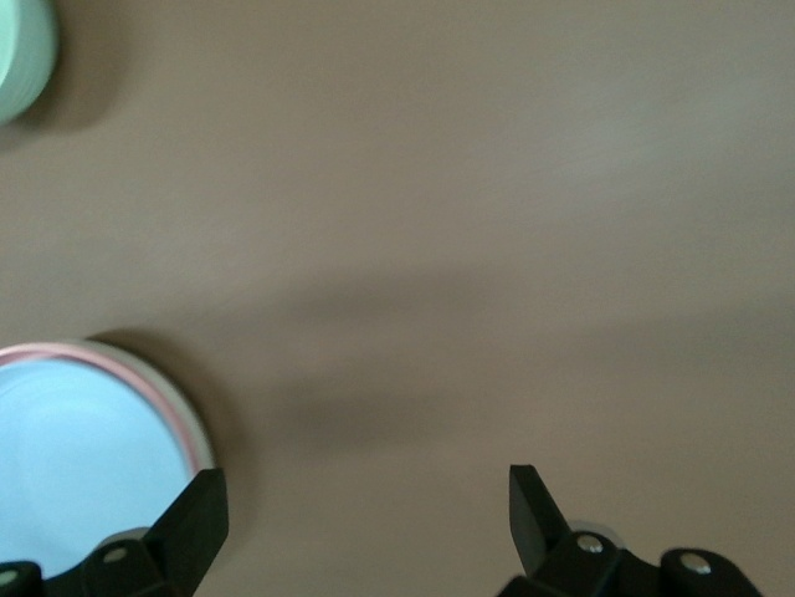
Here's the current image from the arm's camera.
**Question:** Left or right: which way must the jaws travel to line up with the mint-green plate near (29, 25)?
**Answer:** left

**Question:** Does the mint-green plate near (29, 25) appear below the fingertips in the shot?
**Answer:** no

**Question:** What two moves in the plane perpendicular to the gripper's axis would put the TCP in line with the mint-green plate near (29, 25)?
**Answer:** left: 21.4 cm, then up: 21.1 cm

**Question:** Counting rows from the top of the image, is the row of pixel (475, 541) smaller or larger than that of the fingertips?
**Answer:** larger

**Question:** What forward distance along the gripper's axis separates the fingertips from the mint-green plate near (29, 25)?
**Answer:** 15.5 cm

